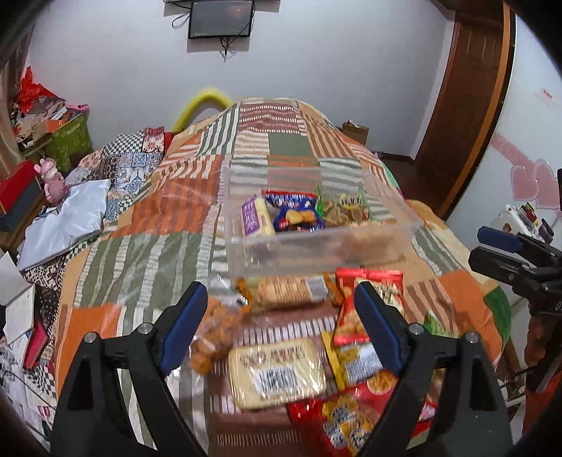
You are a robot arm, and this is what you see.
Checking the spot at pixel (237,153) against the spot at pixel (306,408), the farther from the camera turns out to be the spot at pixel (237,153).
Of the spot at pixel (310,369) and the spot at pixel (317,177), the one sitting further away is the spot at pixel (317,177).
The distance from the camera to the spot at pixel (419,290) comes out to 0.245 m.
Out of the spot at pixel (400,337) and the spot at pixel (248,109), closest to the camera is the spot at pixel (400,337).
The estimated distance from the spot at pixel (310,369) to the spot at pixel (317,177) is 0.288 m.
